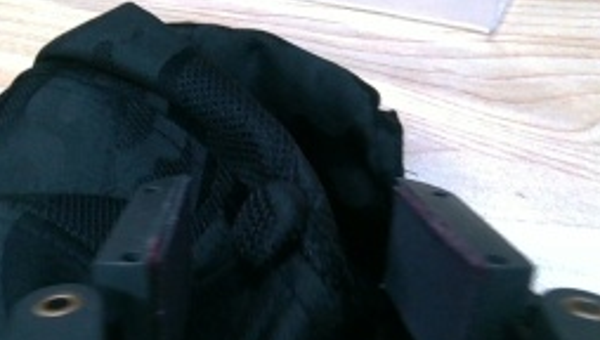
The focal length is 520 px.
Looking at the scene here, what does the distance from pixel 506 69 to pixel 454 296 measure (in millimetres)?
123

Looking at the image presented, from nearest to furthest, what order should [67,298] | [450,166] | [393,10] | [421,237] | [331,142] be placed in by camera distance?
[67,298] < [421,237] < [331,142] < [450,166] < [393,10]

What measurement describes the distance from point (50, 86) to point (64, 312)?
9.4cm

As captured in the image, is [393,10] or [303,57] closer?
[303,57]

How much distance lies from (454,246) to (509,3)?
145 millimetres

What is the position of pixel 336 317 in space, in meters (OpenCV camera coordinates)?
(0.006, 0.027, 0.093)

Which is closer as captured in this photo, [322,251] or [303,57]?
[322,251]

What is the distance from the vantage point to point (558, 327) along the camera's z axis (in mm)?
65

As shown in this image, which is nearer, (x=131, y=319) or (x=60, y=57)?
(x=131, y=319)

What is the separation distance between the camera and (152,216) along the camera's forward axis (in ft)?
0.28

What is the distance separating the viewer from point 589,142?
161 mm

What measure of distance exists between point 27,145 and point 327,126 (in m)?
0.08

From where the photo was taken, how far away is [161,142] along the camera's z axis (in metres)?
0.12

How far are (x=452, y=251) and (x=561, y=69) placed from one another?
0.12 metres

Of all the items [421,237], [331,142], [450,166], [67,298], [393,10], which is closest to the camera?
[67,298]

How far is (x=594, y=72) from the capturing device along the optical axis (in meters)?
0.17

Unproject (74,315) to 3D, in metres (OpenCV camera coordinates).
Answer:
(-0.029, 0.019, 0.062)

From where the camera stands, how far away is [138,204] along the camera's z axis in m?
0.09

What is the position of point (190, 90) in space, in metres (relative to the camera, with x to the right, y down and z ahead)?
(-0.026, -0.019, 0.120)

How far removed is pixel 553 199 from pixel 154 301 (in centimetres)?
12.6

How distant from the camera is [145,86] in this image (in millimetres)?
126

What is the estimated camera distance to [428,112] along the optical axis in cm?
17.8

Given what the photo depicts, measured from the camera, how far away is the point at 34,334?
0.06m
